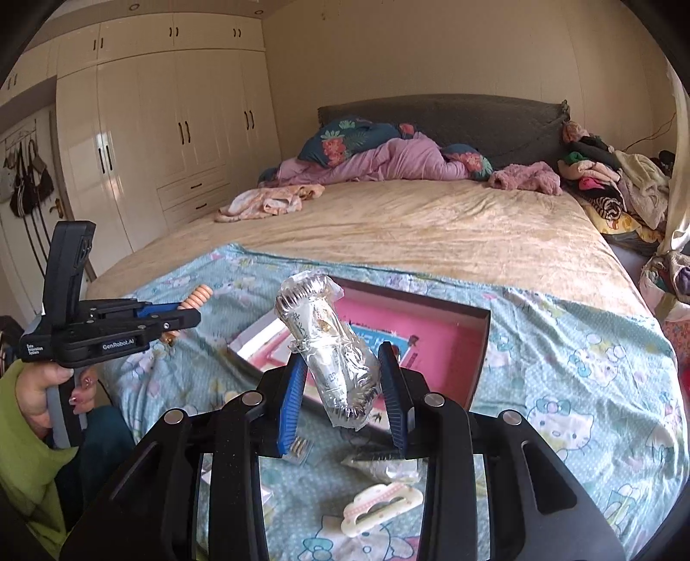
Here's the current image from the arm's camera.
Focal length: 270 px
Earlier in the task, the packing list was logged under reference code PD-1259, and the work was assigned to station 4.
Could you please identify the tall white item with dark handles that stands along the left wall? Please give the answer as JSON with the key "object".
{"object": "wardrobe"}
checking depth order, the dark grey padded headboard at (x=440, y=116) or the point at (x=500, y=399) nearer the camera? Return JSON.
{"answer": "point at (x=500, y=399)"}
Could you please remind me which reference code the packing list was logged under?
The packing list was logged under reference code PD-1259.
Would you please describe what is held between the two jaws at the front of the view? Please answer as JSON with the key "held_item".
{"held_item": "a shiny, crinkled silver packet"}
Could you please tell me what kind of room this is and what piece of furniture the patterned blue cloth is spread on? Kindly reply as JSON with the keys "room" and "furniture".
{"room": "bedroom", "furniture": "bed"}
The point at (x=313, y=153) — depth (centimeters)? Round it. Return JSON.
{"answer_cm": 139}
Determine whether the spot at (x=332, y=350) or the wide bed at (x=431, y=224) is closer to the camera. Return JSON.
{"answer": "spot at (x=332, y=350)"}
